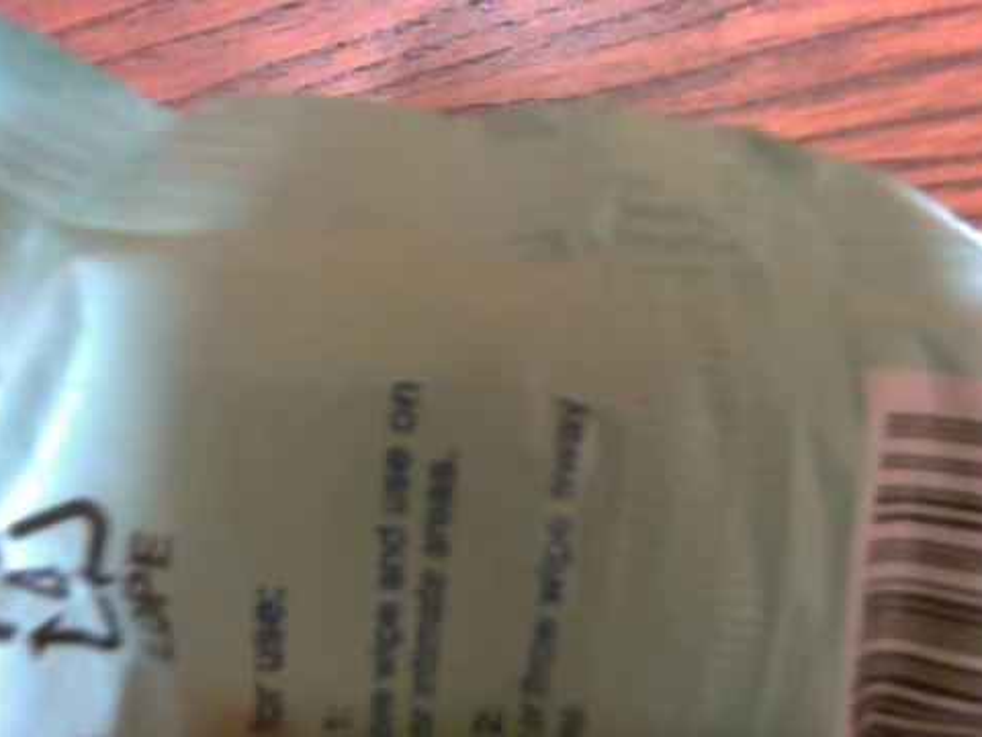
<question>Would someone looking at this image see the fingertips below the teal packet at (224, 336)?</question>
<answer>yes</answer>
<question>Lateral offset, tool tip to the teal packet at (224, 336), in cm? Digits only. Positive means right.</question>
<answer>-3.1</answer>
